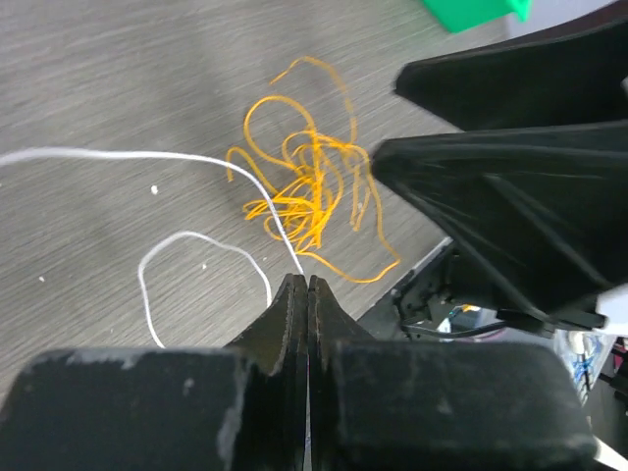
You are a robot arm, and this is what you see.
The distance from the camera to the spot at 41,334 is 21.4 centimetres.
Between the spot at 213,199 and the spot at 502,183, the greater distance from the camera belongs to the spot at 213,199.
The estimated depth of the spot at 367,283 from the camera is 37.8 centimetres.
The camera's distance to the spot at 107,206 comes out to 23.0 centimetres.
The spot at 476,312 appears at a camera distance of 50.7 centimetres.
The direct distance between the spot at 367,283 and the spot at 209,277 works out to 16.4 centimetres.
